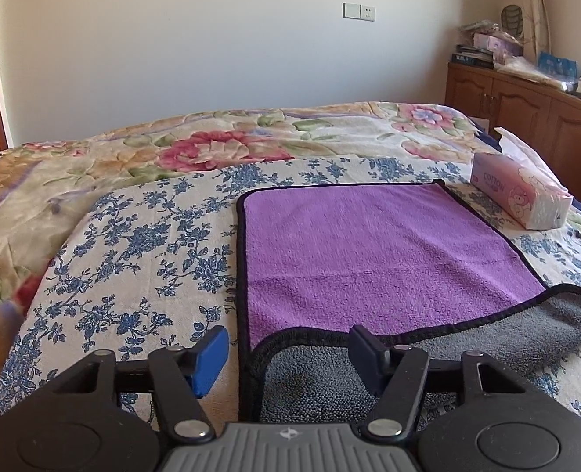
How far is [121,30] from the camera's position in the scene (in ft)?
3.913

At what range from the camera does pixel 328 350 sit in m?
0.170

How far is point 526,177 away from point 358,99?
143.6 centimetres

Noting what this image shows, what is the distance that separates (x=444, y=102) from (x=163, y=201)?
1868mm

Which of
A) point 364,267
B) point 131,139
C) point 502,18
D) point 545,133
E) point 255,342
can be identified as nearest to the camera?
point 255,342

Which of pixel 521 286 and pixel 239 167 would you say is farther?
pixel 239 167

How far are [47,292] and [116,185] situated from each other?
27.3cm

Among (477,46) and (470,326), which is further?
(477,46)

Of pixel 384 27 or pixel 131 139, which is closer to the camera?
pixel 131 139

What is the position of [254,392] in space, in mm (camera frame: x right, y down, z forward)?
(-17, 73, 141)

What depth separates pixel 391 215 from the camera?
36.0 centimetres

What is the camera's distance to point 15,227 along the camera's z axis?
14.84 inches

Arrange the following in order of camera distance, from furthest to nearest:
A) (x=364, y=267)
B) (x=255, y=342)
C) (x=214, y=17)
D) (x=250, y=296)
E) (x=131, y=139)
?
(x=214, y=17) > (x=131, y=139) > (x=364, y=267) > (x=250, y=296) > (x=255, y=342)

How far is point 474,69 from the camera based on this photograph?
4.538 ft

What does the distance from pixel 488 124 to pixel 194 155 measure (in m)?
1.485

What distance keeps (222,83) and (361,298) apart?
151.8 centimetres

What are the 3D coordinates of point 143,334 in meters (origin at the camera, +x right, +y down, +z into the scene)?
(-0.106, 0.070, 0.212)

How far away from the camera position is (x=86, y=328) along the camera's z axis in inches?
8.35

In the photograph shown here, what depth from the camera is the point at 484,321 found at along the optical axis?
20.9 cm

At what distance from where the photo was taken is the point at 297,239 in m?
0.314

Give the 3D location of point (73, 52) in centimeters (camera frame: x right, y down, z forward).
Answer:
(-107.0, -93.7, 117.0)

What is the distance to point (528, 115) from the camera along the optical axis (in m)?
1.109

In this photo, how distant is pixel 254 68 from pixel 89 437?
1664mm
